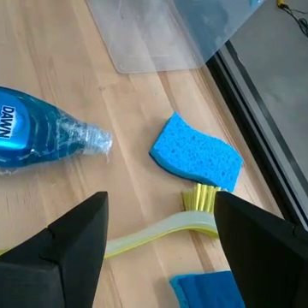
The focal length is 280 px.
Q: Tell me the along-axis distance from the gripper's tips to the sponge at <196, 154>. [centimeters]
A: 20.3 centimeters
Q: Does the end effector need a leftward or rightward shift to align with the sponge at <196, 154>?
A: Right
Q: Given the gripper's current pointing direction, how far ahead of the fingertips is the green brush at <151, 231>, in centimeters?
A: 12.1 centimeters
